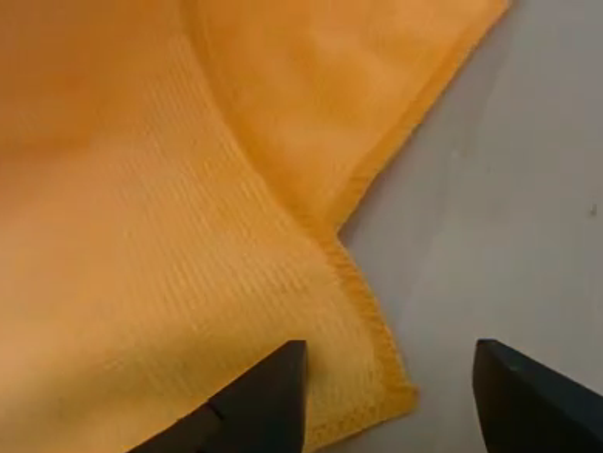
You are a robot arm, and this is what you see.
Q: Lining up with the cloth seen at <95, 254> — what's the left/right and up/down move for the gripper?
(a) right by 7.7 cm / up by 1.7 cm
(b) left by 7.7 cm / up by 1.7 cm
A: b
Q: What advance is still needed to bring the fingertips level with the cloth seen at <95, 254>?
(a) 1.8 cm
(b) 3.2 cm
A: b
